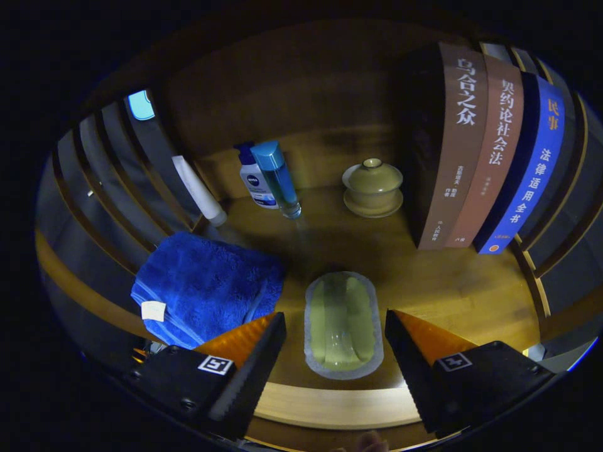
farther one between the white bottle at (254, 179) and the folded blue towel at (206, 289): white bottle
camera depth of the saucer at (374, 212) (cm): 26.9
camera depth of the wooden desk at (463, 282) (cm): 17.3
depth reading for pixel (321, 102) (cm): 23.5
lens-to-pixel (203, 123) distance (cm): 28.0
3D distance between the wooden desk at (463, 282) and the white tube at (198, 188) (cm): 40.4
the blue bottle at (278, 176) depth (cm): 26.1
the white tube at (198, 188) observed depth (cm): 30.4
